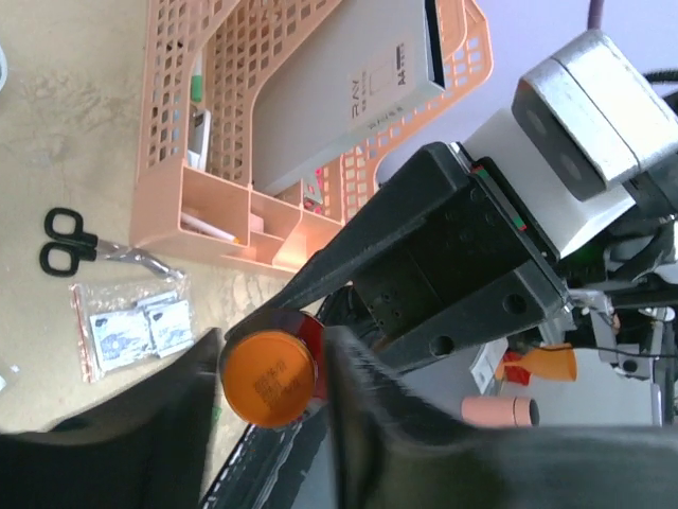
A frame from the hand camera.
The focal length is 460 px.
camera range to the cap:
5.6 inches.
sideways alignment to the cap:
0.1 inches left.
